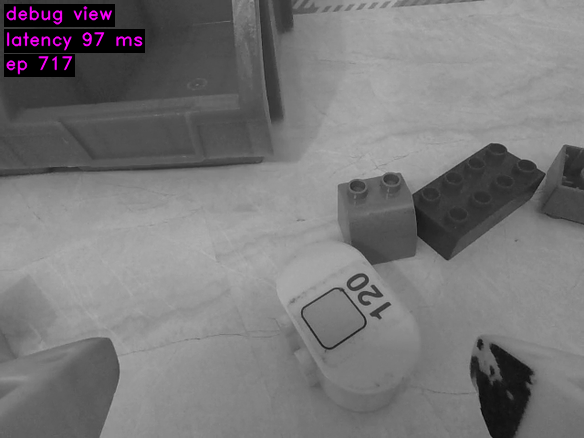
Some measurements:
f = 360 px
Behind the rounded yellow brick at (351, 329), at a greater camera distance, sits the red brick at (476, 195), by 4.3 cm.
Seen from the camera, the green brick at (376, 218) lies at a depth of 16.3 cm.
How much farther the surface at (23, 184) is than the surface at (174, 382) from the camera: 9.3 cm.
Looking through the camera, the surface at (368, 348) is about 12.2 cm away.
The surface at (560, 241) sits 17.4 cm from the camera.
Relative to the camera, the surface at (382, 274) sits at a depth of 17.4 cm.
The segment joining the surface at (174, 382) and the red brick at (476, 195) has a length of 16.2 cm.
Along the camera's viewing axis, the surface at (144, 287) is 18.4 cm out.
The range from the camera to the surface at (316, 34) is 33.1 cm.
